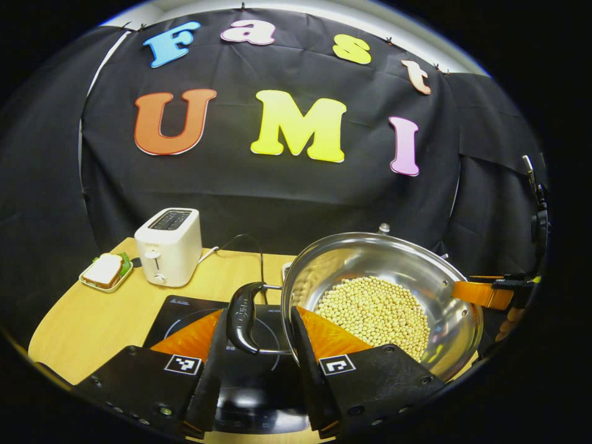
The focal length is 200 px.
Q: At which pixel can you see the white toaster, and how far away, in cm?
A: (171, 247), 35.4 centimeters
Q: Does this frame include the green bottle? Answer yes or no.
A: No
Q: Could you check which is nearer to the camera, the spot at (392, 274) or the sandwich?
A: The spot at (392, 274)
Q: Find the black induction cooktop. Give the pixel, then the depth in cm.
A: (182, 311), 28.8 centimeters
